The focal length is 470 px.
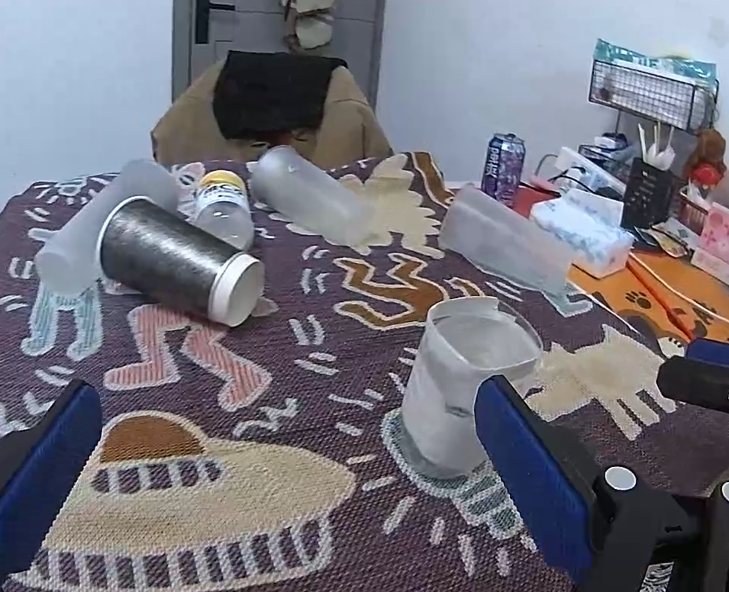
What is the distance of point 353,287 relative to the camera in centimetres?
47.6

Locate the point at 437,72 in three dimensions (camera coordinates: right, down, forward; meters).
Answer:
(0.291, -0.807, 1.580)

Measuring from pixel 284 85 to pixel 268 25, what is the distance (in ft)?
2.600

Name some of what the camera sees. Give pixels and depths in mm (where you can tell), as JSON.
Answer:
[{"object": "frosted clear plastic cup", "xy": [461, 381]}, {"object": "long clear container", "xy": [503, 239]}, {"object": "silver tumbler", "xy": [180, 258], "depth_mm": 362}, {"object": "purple patterned blanket", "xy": [211, 562], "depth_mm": 214}, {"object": "yellow-capped bottle", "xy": [223, 212], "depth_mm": 467}]

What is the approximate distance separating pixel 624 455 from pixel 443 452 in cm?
17.1

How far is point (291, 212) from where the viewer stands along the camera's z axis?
57.3cm

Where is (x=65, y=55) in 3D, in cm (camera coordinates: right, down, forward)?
(-107.3, -87.9, 129.4)

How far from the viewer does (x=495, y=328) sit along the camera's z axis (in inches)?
10.73

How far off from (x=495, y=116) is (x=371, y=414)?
1.303 metres

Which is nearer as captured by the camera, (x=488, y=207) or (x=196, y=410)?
(x=196, y=410)

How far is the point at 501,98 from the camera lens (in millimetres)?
1333

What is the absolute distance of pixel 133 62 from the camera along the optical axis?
1442 mm

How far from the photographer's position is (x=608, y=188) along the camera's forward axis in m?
0.835

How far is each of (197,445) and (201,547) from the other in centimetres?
7.5

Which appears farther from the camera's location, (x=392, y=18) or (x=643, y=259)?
(x=392, y=18)

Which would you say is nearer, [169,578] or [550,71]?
[169,578]

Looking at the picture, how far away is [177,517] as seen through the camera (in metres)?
0.232

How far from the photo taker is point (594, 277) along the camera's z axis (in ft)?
1.920
